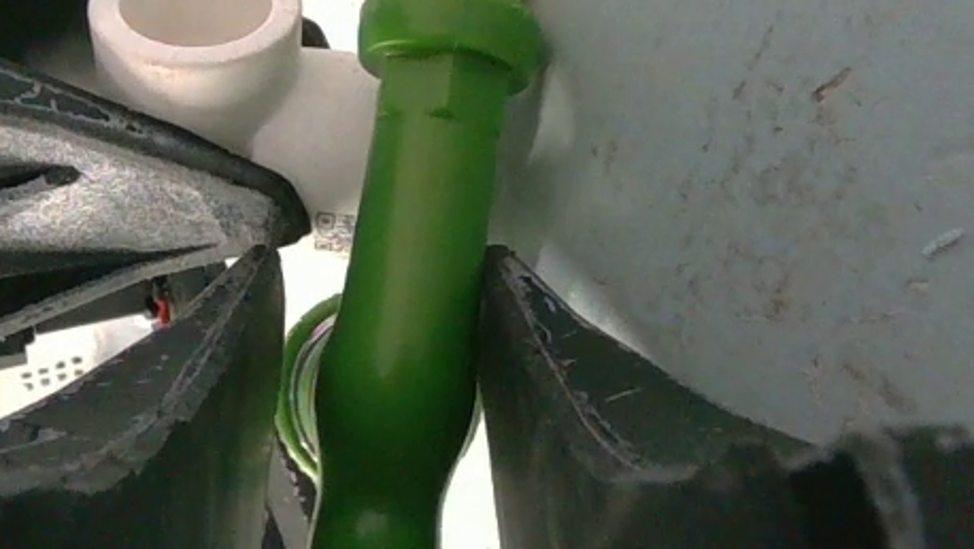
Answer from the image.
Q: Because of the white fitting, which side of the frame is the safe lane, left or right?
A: right
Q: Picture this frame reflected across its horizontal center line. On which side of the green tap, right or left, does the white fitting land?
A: left
